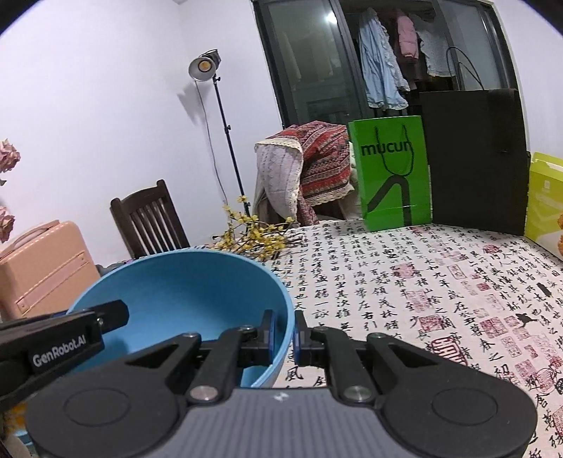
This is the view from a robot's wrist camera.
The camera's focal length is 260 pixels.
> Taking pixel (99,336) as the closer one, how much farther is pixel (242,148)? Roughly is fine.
1.65 m
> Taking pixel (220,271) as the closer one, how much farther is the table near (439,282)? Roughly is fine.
0.19 m
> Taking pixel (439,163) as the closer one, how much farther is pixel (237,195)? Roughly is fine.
1.35 m
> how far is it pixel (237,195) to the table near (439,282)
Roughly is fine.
1.67 m
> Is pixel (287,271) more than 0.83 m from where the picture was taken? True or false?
false
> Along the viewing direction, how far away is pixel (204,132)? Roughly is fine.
1.83 m
